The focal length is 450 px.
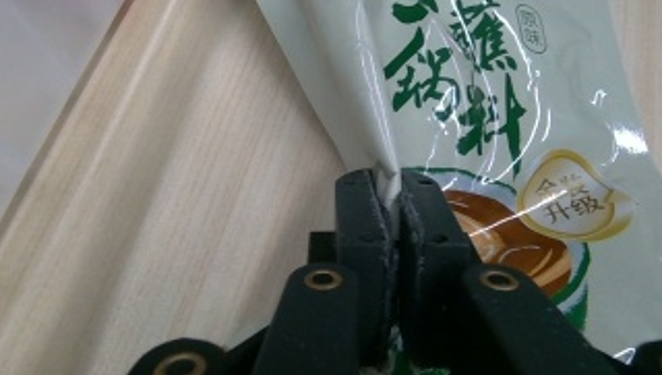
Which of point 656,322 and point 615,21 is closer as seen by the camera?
point 656,322

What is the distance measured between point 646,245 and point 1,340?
16.0 centimetres

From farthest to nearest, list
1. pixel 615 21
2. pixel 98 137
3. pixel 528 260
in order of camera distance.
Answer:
1. pixel 615 21
2. pixel 98 137
3. pixel 528 260

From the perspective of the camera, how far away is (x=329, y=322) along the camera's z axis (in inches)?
2.32

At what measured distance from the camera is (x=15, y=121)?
9.9 centimetres

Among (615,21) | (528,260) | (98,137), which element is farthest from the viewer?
(615,21)

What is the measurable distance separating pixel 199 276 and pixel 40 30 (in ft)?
0.212

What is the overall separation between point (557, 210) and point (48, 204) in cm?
12.9

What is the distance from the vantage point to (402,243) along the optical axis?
0.082 m

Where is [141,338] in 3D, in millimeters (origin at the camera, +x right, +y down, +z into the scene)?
(-43, 34, 104)

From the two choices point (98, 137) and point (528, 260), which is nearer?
point (528, 260)

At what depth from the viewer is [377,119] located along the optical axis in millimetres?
94

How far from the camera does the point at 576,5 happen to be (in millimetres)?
143

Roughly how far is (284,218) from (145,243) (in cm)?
3.4

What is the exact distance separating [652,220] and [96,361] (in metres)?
0.146

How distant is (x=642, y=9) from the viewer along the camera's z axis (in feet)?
0.502

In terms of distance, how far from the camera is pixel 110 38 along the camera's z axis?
0.433 ft

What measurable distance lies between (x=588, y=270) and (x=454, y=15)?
7.2 centimetres

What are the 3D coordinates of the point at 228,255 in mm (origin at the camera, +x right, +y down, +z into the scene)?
(-25, 17, 112)

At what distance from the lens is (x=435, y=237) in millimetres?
74

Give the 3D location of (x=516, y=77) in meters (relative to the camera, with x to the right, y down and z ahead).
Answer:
(0.048, -0.028, 0.114)

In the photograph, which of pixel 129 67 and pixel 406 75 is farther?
pixel 129 67

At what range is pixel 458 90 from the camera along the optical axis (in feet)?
0.345
